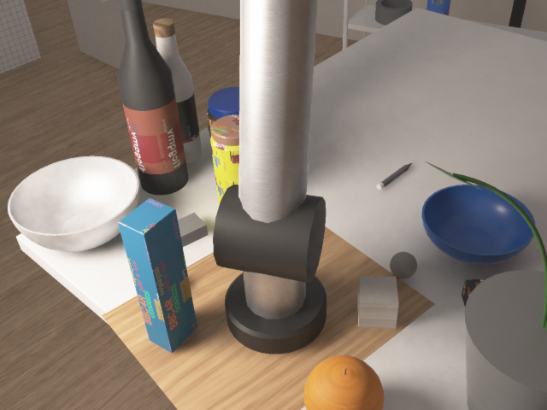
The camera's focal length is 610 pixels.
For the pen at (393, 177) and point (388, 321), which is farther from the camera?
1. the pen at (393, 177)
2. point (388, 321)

1

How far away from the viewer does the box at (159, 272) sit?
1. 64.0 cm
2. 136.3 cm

1

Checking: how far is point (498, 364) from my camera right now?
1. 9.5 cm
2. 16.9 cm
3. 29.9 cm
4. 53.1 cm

4

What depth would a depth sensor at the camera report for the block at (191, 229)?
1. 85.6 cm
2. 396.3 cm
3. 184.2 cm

1

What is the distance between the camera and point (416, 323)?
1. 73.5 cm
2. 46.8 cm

1

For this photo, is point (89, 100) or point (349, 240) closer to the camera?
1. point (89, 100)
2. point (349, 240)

2

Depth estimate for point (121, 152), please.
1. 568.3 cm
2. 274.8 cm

2

